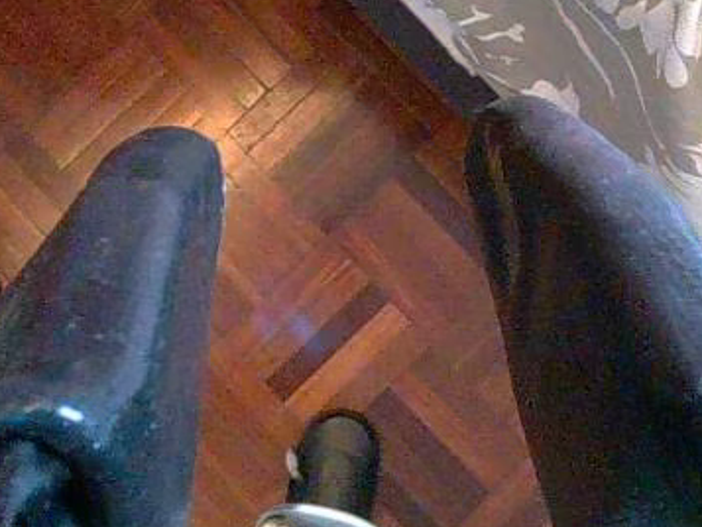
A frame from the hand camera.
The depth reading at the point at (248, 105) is 665 millimetres.
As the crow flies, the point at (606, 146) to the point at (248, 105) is 611 millimetres.
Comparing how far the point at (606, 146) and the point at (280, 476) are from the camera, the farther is the point at (280, 476).
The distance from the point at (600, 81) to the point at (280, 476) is 453 millimetres.
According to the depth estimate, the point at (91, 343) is 59 millimetres from the camera.
